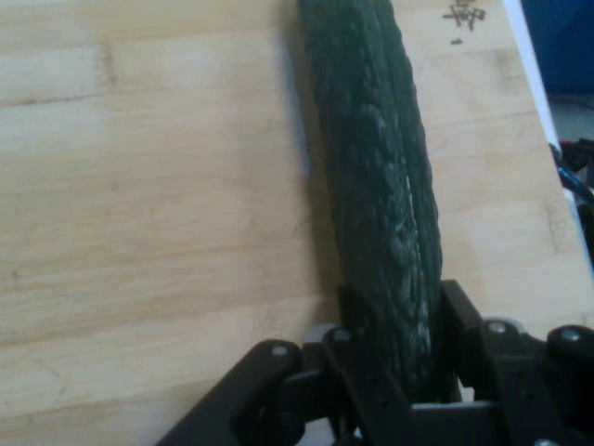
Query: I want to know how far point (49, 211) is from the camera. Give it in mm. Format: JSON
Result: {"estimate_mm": 215}
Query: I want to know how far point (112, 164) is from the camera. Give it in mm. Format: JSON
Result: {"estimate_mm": 221}
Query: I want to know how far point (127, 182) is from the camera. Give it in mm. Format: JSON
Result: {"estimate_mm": 220}
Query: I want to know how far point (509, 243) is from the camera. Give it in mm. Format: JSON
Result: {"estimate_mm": 228}
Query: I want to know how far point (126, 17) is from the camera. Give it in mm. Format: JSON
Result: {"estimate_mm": 240}
